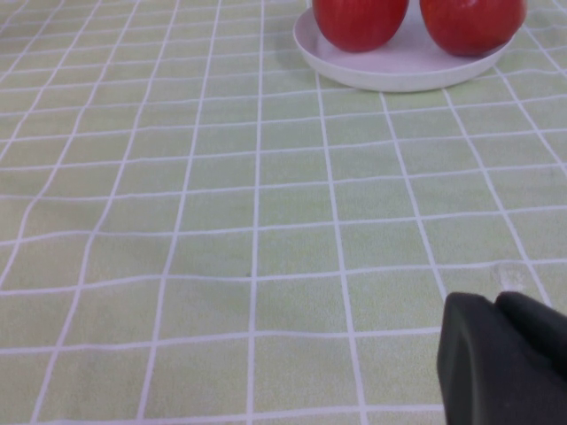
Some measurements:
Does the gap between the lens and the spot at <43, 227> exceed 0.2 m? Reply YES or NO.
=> YES
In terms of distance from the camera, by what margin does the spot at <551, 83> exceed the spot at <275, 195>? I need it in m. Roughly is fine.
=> 0.06 m farther.
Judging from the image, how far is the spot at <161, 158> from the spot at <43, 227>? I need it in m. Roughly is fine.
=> Roughly 0.10 m.
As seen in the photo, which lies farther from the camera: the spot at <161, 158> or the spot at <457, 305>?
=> The spot at <161, 158> lies farther out.
